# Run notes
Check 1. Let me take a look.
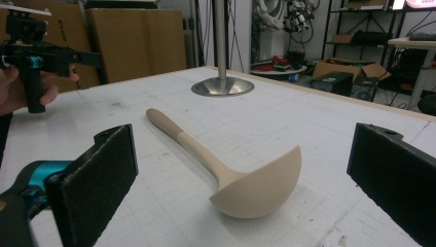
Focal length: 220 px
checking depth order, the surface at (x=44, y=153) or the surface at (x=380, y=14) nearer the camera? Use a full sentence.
For the surface at (x=44, y=153) versus the surface at (x=380, y=14), closer to the camera is the surface at (x=44, y=153).
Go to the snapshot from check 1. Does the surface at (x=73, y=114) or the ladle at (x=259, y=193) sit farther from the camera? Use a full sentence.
Of the surface at (x=73, y=114) and the ladle at (x=259, y=193), the one with the larger depth is the surface at (x=73, y=114).
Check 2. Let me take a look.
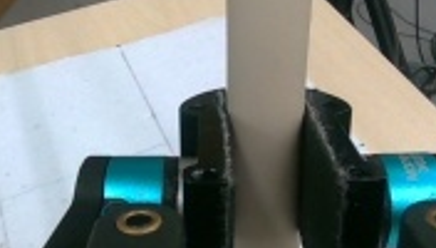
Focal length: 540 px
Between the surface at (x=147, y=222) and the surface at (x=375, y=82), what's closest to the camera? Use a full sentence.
Between the surface at (x=147, y=222) and the surface at (x=375, y=82), the lens is nearest to the surface at (x=147, y=222).
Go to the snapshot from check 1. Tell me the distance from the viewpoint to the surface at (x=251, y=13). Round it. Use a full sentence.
The surface at (x=251, y=13) appears at a camera distance of 2.8 m.
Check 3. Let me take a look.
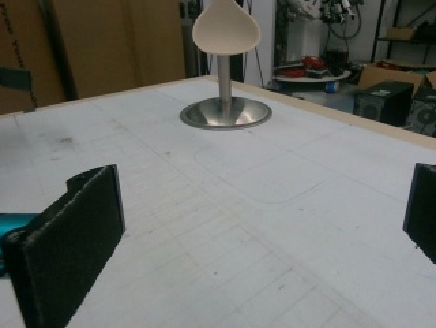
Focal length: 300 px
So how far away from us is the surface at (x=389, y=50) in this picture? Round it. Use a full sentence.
The depth of the surface at (x=389, y=50) is 2.9 m.
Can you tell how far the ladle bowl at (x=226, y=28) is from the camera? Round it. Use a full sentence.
The depth at the ladle bowl at (x=226, y=28) is 0.4 m.
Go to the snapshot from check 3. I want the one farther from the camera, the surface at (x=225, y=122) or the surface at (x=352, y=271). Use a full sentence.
In terms of distance to the camera, between the surface at (x=225, y=122) and the surface at (x=352, y=271) the larger belongs to the surface at (x=225, y=122).
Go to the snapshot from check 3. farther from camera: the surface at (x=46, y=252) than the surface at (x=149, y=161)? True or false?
False.
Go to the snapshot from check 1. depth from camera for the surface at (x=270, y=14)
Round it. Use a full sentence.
The distance from the camera to the surface at (x=270, y=14) is 2.8 m.
